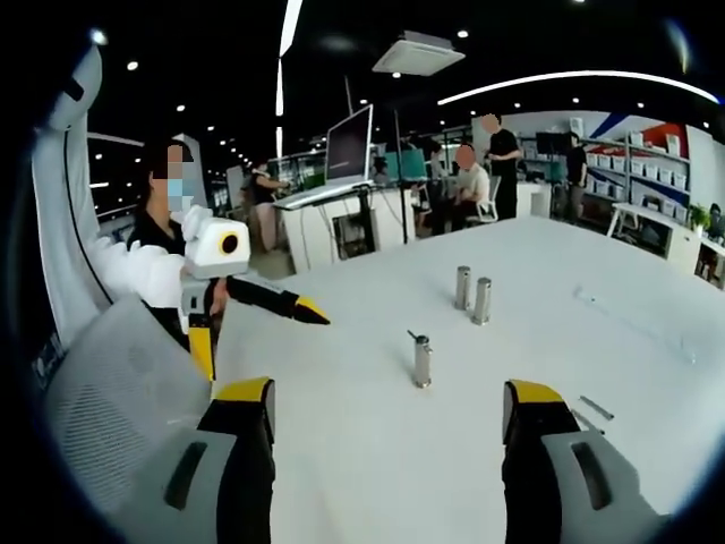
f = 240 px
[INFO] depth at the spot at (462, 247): 60 centimeters
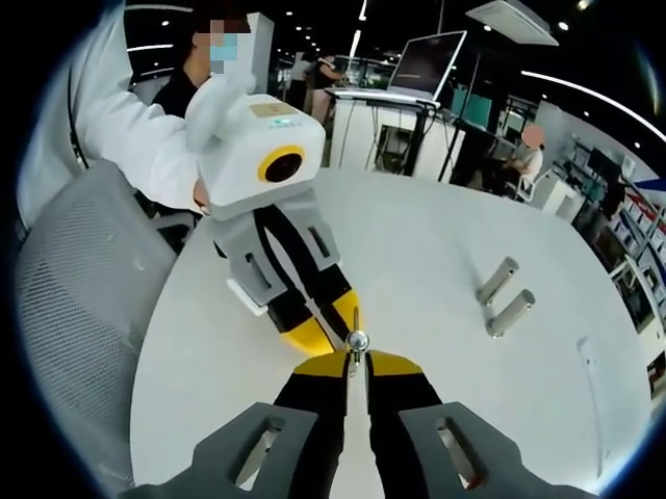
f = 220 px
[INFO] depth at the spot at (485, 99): 108 centimeters
